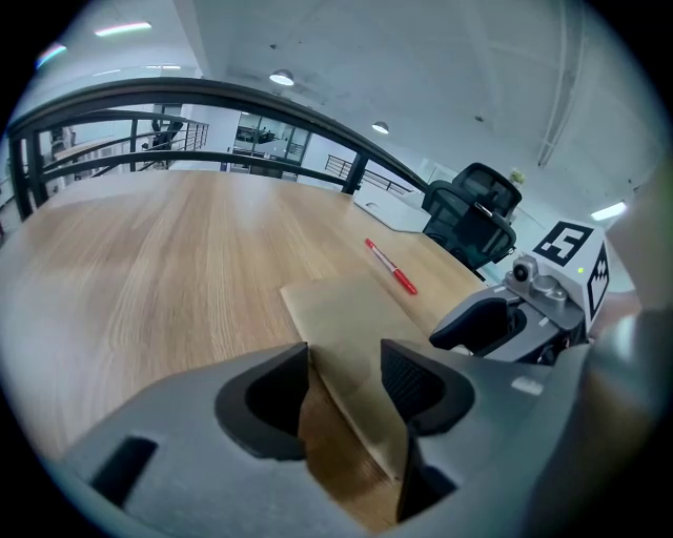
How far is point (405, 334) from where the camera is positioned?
0.133 metres

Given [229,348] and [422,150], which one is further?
[422,150]

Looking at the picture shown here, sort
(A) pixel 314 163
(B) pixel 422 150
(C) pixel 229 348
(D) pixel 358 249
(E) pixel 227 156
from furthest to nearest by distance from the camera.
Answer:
(A) pixel 314 163
(B) pixel 422 150
(E) pixel 227 156
(D) pixel 358 249
(C) pixel 229 348

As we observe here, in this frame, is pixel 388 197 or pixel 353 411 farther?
pixel 388 197

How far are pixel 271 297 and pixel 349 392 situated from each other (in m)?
0.097

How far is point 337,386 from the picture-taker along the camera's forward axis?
0.302 feet

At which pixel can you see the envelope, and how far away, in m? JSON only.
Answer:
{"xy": [346, 314], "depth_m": 0.129}

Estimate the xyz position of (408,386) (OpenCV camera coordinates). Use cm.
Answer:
(3.2, 5.9, 6.4)

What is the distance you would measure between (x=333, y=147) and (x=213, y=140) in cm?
474.7

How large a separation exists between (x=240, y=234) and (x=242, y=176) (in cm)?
31.5

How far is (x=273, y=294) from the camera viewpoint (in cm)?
13.6

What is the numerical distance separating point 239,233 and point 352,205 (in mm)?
409

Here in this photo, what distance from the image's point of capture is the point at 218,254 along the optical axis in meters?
0.142

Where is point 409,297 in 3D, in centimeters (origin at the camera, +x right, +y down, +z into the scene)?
(9.6, 4.6, 21.6)

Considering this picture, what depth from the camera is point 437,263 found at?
1.308 feet

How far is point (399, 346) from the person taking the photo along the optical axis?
8.1 centimetres

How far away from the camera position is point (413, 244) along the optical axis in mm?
442

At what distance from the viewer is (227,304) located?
0.360 ft
